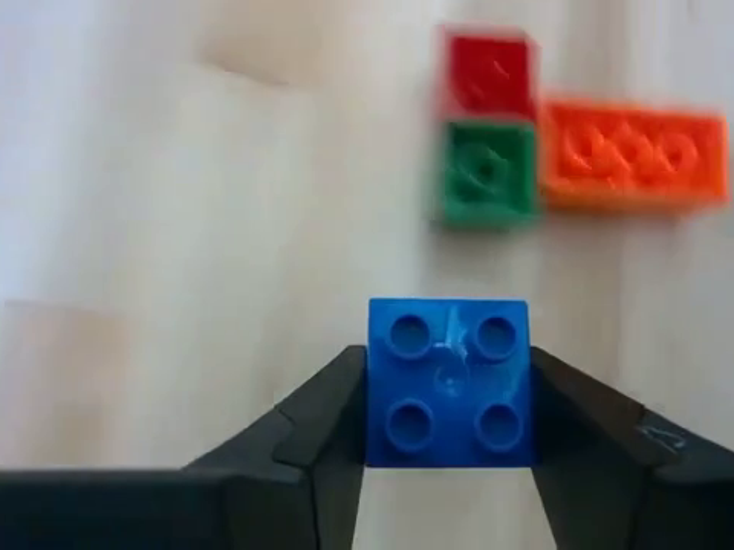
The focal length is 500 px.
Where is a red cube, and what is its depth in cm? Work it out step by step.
Pixel: (490, 55)
Opposite edges: (444, 72), (535, 76)
Size in pixels = √((535 - 444)² + (76 - 72)²) = 91 px
Physical size ≈ 3.0 cm
Distance = focal length × physical size / size in pixels = 500 × 3.0 / 91 = 16.5 cm
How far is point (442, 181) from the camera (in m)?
0.157
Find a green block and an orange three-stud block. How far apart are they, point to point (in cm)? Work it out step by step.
Green block: at (490, 147), depth ≈ 15.8 cm
Orange three-stud block: at (632, 159), depth ≈ 16.4 cm
Gap in the image plane ≈ 4.9 cm
Depth gap = 16.4 - 15.8 = 0.6 cm
Straight-line distance = √(gap in the image plane² + depth gap²) = √(4.9² + 0.6²) = 4.9 cm
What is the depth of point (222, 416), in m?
0.160
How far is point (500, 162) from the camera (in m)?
0.157
